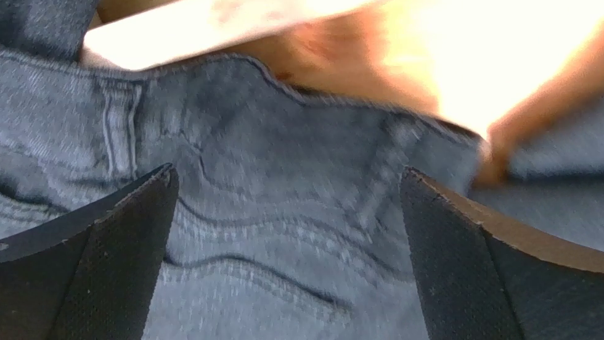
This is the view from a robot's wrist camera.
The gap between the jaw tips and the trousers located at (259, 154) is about 0.032 metres.
